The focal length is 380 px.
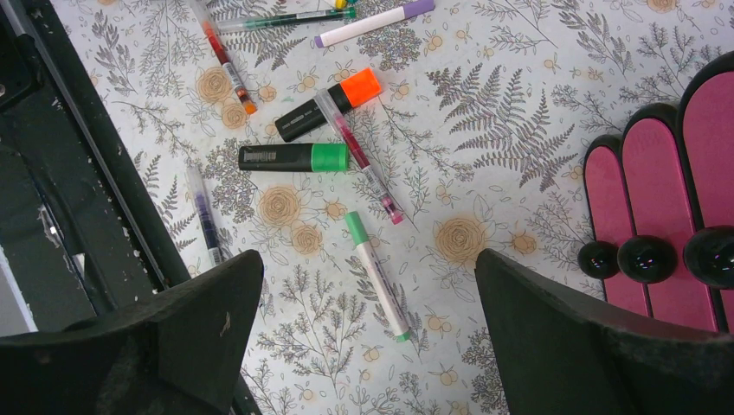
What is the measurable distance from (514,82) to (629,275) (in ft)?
0.670

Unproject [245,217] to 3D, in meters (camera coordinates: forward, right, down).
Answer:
(0.360, -0.121, 0.005)

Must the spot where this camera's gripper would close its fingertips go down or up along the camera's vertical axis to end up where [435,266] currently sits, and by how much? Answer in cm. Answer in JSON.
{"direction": "down", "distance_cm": 3.1}

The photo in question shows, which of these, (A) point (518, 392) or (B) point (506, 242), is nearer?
(A) point (518, 392)

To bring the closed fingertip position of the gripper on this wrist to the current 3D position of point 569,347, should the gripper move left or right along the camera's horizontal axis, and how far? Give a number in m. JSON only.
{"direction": "right", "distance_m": 0.043}

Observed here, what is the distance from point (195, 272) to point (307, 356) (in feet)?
0.441

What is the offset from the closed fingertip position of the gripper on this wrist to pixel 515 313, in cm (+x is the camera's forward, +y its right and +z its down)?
(-4.0, 4.3, 1.1)

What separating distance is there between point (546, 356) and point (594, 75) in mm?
347

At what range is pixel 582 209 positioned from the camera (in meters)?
0.332

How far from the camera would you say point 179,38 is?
1.295 feet

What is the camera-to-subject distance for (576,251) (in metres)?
0.327

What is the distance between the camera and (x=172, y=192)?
0.370 meters

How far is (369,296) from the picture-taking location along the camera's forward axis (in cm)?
33.9

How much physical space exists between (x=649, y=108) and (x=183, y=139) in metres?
0.396

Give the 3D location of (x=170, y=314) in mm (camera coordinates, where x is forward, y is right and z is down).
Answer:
(83, -45, 23)

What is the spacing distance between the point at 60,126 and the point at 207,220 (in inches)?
7.96

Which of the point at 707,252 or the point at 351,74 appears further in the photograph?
the point at 351,74

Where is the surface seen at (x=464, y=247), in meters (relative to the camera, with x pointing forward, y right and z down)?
(0.337, 0.084, 0.032)

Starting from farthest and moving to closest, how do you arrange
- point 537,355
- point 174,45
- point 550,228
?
point 174,45 → point 550,228 → point 537,355

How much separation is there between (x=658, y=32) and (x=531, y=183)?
189 millimetres

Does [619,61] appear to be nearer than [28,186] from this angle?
Yes

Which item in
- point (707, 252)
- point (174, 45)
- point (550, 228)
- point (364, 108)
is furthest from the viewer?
point (174, 45)

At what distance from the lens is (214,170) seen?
0.370m

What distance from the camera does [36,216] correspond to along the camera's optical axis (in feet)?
1.236

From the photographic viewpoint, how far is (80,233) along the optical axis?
37.2 centimetres

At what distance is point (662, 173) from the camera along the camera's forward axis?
0.228m

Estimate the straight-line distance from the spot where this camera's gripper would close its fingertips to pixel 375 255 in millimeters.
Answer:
192
